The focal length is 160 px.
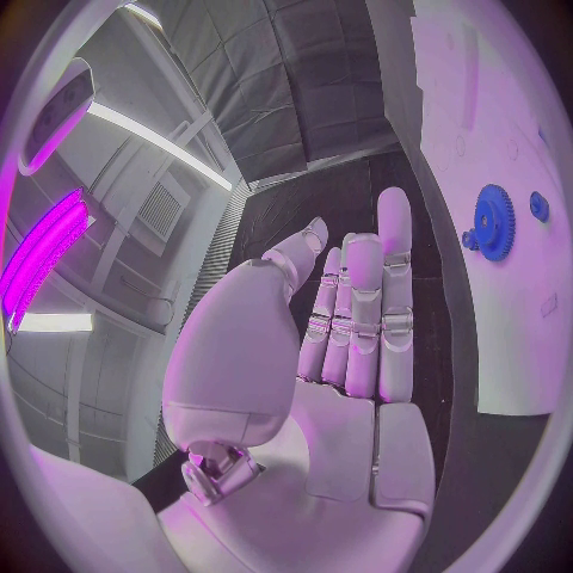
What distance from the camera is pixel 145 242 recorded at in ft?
4.359

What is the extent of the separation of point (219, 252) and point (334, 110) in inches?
51.11

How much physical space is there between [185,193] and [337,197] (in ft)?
6.327

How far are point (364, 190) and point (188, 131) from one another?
209.0 cm

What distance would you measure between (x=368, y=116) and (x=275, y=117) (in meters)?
0.622

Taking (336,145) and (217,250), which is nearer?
(336,145)

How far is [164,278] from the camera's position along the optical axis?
5.016ft

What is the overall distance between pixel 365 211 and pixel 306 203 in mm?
417

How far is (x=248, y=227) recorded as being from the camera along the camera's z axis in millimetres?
1297

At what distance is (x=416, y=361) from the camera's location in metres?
0.520

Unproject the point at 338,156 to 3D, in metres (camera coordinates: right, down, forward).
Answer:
(0.379, -0.810, 1.078)

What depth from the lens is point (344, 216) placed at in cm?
86.4

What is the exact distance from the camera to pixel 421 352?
52.0 centimetres

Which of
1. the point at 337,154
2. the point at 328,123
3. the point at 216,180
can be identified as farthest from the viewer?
the point at 216,180

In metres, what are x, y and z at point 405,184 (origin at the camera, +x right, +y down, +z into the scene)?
(0.675, -0.482, 0.737)

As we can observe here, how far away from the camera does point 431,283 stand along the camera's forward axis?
0.566m

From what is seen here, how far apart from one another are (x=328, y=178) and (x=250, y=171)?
726mm

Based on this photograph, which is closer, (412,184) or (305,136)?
(412,184)

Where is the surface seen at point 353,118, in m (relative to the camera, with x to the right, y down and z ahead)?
(0.423, -0.887, 0.801)

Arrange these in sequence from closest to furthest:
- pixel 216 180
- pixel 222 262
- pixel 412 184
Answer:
1. pixel 412 184
2. pixel 222 262
3. pixel 216 180

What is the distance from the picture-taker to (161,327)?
4.335 feet

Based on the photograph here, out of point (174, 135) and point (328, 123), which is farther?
point (174, 135)

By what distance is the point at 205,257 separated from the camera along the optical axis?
1517 millimetres
